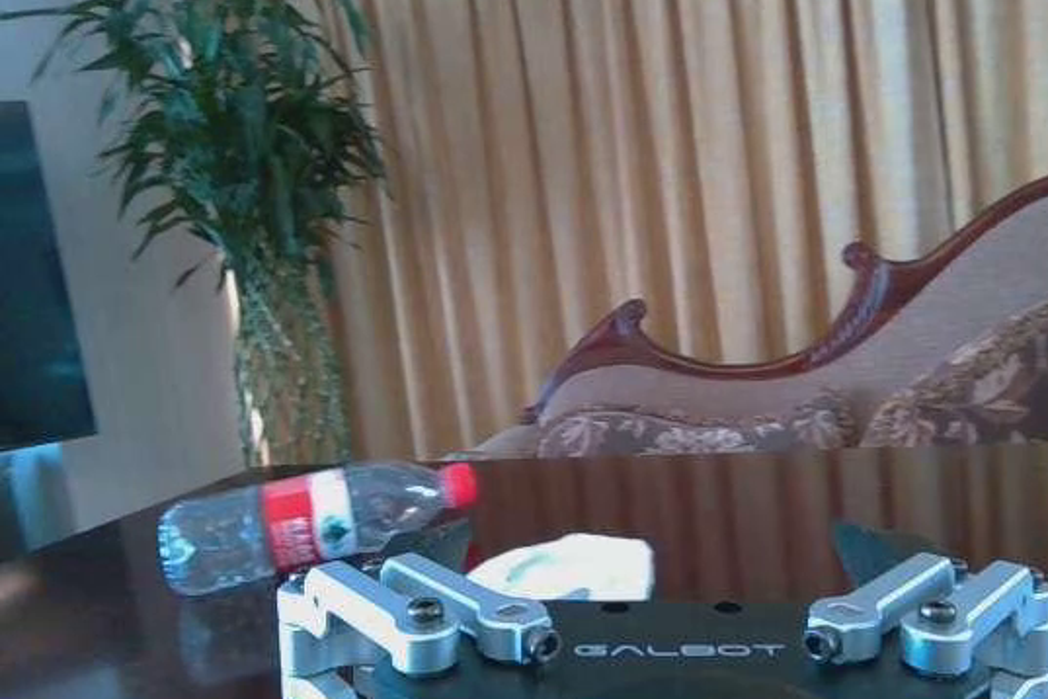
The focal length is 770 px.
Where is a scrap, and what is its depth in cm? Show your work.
Location: (563, 567)
Opposite edges: (477, 567), (654, 567)
Apparent span = 654 − 477 = 177 px
Physical span ≈ 9.0 cm
Depth = focal length × physical span / apparent span = 770 × 9.0 / 177 = 39.2 cm
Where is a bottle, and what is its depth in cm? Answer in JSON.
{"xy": [315, 518], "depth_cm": 51.2}
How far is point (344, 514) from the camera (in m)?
0.520
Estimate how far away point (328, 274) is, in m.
2.294
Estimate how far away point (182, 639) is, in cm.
45.0
